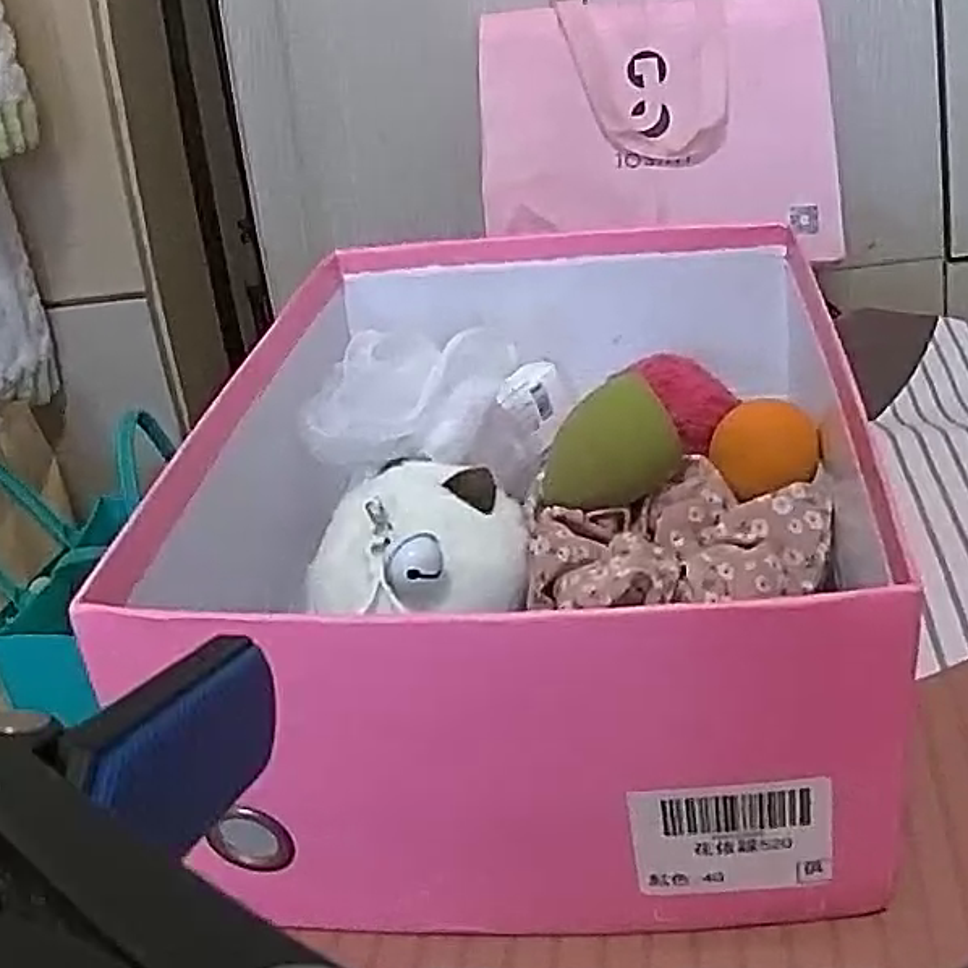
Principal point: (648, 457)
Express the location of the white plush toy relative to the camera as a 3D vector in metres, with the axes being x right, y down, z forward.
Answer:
(-0.068, 0.054, 0.368)
